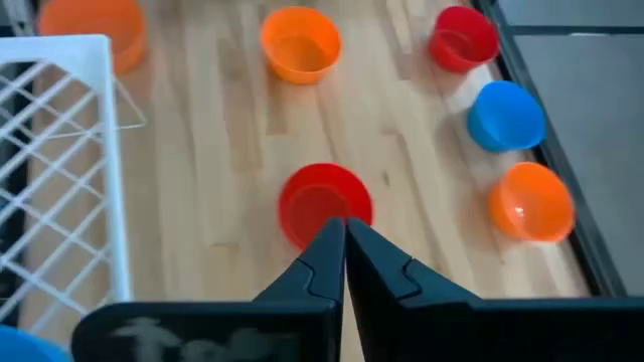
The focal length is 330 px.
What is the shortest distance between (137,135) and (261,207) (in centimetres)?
18.7

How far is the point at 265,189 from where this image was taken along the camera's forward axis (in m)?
0.44

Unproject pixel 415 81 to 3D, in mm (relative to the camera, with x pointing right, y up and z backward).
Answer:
(158, 164, -550)

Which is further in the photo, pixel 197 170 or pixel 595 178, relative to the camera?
pixel 595 178

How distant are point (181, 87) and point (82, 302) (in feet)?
0.95

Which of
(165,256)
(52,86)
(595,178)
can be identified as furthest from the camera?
(595,178)

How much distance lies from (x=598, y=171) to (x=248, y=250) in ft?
6.90

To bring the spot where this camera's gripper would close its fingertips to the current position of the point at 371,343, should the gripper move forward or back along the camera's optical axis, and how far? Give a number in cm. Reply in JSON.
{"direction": "back", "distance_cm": 2.8}

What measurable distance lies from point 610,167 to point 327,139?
2.06 meters

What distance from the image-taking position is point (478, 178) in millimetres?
514

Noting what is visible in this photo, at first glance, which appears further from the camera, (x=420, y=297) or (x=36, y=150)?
(x=36, y=150)

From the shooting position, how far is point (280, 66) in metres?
0.46

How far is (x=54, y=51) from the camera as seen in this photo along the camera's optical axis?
0.28 m

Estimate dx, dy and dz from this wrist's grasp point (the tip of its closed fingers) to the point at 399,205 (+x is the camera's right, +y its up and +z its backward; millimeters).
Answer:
(103, -19, -362)

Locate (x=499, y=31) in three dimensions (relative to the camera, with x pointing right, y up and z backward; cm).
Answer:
(33.6, 27.8, -61.0)

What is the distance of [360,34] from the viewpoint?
559 millimetres

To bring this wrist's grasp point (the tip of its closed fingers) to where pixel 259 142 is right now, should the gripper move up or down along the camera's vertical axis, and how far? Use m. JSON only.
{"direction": "up", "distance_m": 0.070}

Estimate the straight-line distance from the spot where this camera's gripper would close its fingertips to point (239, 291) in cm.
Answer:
32.4

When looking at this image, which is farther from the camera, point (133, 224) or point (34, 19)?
point (34, 19)

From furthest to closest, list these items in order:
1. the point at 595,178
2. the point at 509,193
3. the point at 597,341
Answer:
the point at 595,178 → the point at 509,193 → the point at 597,341

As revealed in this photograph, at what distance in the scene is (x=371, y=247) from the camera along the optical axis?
8.4cm

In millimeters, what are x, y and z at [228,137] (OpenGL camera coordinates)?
(-126, 58, -451)

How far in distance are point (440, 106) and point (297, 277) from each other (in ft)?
1.77

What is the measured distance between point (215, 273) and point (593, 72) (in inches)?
101.01

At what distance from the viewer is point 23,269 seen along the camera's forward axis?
33.6 centimetres

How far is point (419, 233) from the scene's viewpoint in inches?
18.27

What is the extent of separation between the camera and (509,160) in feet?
1.77
